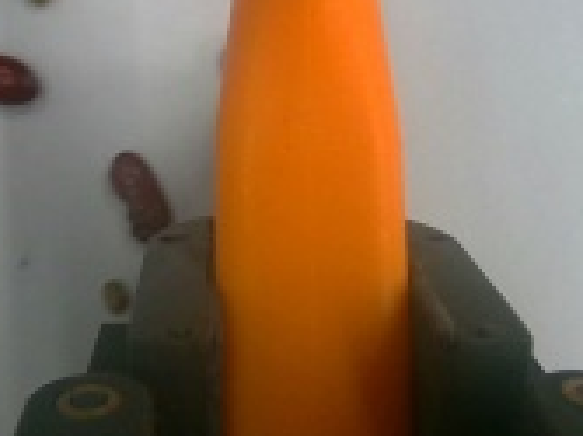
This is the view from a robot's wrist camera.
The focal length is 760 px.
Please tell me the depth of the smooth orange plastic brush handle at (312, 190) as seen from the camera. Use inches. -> The smooth orange plastic brush handle at (312, 190) sits about 3in away.
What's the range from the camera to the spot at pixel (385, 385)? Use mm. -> Somewhere near 70mm.
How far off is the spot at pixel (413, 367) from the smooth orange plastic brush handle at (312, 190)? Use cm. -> About 2cm apart.
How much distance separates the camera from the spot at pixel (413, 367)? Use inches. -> About 3in from the camera.
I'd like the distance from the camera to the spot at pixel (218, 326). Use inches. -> 3in.
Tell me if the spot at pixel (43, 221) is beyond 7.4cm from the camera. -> Yes.
